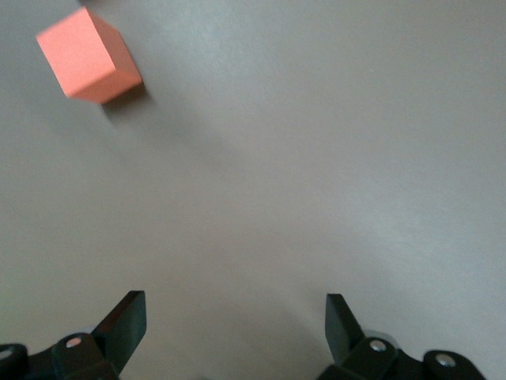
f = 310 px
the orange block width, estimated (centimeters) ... 8.0
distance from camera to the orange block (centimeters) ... 29.3
